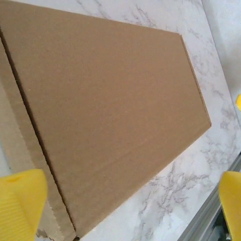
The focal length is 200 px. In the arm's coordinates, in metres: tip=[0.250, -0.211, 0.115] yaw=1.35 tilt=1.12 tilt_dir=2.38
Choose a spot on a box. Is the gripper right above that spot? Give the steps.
Box: at (102, 111)
Going straight down, the gripper lands at: (72, 183)
Error right in the picture ~ 0.021 m
Error up in the picture ~ 0.059 m
Picture right, in the arm's axes = (cos(yaw), sin(yaw)) = (cos(1.35), sin(1.35)) = (0.219, 0.976)
Picture up, in the arm's axes = (-sin(yaw), cos(yaw)) = (-0.976, 0.219)
Move = error right * picture right + error up * picture up = 0.021 * (0.219, 0.976) + 0.059 * (-0.976, 0.219) = (-0.053, 0.033) m
Goal = tip + move = (0.250, -0.211) + (-0.053, 0.033) = (0.197, -0.178) m
Distance to move = sqrt((-0.053)**2 + 0.033**2) = 0.062 m
Lined up (within 0.02 m)? 0.062 >= 0.02, so no
